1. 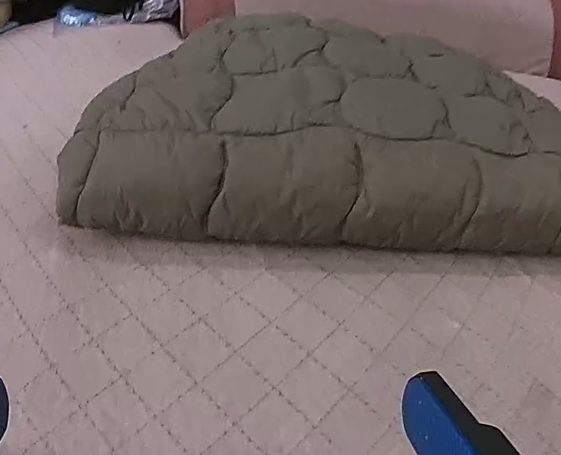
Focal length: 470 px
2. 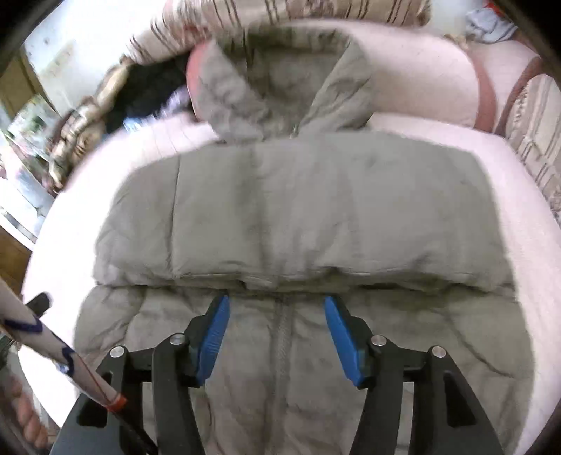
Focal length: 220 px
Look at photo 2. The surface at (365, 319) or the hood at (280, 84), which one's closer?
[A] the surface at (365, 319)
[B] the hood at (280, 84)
[A]
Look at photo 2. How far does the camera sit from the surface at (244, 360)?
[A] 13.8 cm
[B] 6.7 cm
[A]
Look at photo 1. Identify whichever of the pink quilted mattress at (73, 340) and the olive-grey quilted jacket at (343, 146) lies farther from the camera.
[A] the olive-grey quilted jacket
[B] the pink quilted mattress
[A]
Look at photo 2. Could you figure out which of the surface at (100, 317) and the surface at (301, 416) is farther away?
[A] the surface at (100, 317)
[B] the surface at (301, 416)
[A]
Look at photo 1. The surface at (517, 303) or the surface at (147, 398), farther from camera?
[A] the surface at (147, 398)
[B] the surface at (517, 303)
[B]
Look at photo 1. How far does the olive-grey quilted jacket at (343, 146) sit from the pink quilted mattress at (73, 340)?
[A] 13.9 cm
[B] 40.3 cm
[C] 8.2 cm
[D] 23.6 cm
[D]
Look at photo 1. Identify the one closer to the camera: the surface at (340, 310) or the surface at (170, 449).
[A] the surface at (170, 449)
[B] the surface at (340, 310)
[A]
